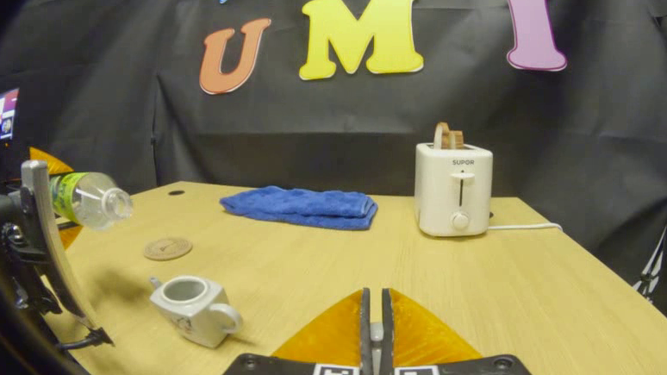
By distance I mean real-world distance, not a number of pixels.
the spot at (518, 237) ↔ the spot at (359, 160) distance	0.445 meters
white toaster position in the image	(453, 189)
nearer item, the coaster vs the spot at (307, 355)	the spot at (307, 355)
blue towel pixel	(299, 207)
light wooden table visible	yes
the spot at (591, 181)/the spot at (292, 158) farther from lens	the spot at (292, 158)
